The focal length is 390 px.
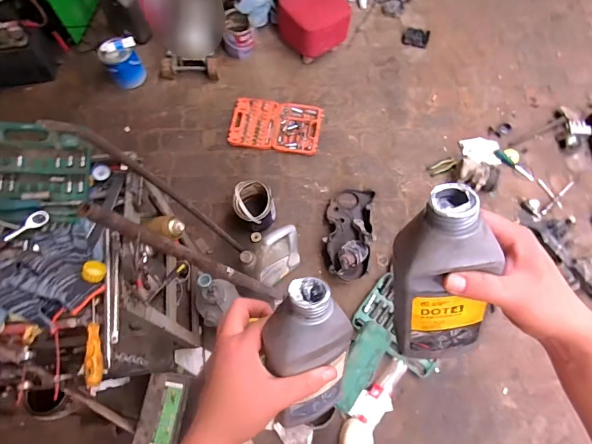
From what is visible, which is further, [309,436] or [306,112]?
[306,112]

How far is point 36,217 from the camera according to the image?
749 mm

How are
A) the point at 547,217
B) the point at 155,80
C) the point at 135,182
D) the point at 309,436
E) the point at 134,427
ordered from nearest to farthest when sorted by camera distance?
the point at 135,182
the point at 134,427
the point at 309,436
the point at 547,217
the point at 155,80

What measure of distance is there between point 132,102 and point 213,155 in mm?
445

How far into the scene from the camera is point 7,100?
5.388 feet

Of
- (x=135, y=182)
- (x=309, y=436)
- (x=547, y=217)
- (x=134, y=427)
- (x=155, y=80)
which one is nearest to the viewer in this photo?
(x=135, y=182)

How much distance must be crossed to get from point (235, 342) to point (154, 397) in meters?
0.982

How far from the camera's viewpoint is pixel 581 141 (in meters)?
1.627

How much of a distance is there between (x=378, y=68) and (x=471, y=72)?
40.9 cm

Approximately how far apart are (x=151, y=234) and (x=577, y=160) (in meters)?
1.693

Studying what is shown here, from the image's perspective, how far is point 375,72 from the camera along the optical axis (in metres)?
1.776

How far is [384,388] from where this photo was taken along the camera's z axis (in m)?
1.302

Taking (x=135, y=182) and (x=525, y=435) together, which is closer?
(x=135, y=182)

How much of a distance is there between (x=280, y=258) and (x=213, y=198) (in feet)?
1.465

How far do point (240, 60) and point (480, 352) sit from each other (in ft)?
5.017

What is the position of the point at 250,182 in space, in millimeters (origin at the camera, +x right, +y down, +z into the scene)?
(-167, -143, 1436)

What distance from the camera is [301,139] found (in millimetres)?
1656

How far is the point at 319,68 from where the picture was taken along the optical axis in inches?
70.37

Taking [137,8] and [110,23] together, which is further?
[110,23]

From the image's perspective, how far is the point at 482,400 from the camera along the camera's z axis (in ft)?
4.415

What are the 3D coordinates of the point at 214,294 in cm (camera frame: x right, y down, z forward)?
(-24.9, 22.3, 118.9)

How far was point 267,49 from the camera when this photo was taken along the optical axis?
1782 millimetres

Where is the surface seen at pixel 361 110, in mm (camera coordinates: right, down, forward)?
(279, -474, 1700)
